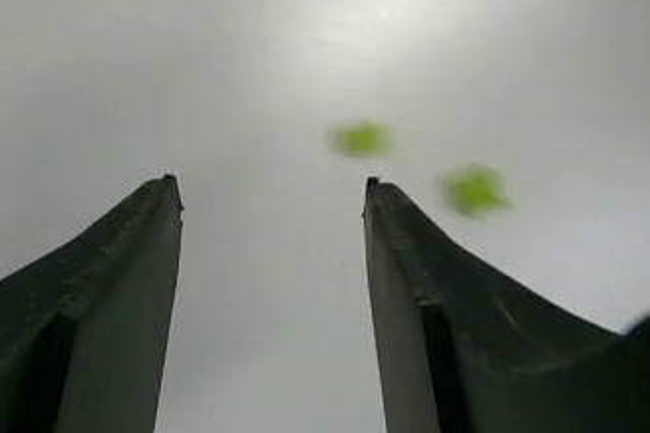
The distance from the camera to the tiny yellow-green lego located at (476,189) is 32.2 cm.
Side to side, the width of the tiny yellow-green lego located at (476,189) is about 2.4 cm.
